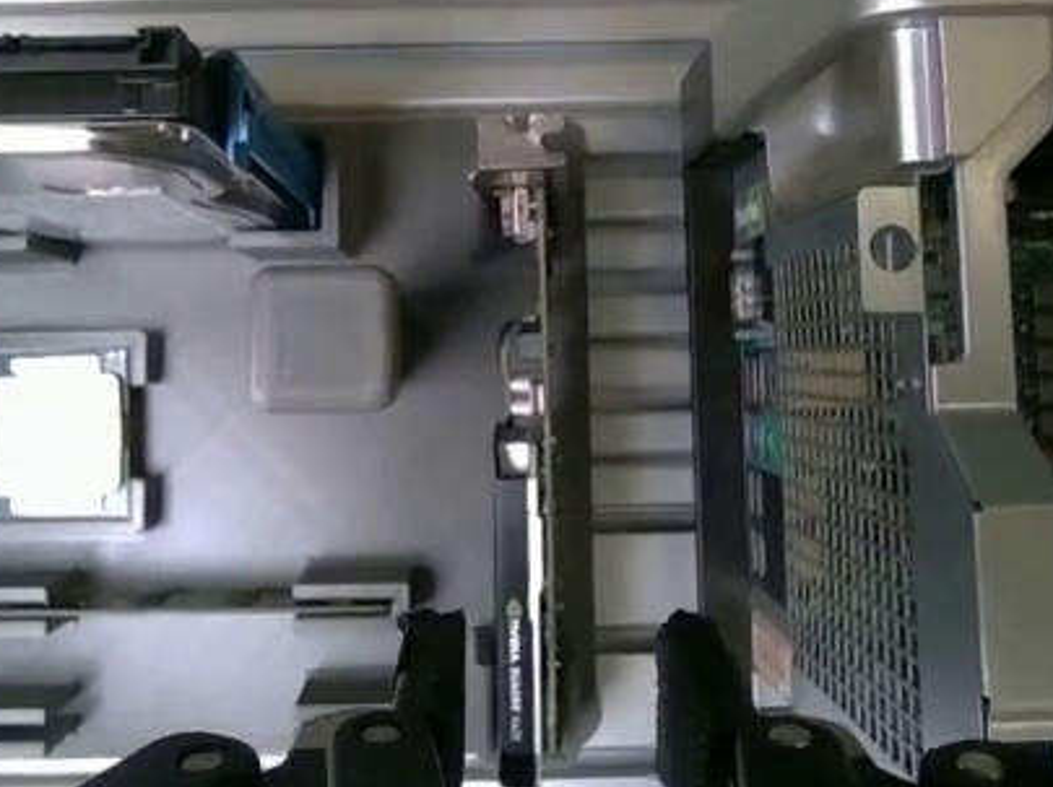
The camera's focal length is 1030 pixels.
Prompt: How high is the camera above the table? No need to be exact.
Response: ~348 mm

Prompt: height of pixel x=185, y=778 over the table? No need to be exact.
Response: ~256 mm

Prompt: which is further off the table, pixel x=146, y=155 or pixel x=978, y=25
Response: pixel x=978, y=25

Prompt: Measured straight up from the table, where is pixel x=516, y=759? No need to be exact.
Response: ~76 mm

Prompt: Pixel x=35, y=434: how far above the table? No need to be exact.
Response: ~21 mm

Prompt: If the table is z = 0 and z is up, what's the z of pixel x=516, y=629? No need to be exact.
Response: ~80 mm

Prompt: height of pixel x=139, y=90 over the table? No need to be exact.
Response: ~155 mm

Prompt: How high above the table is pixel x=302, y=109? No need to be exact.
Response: ~0 mm

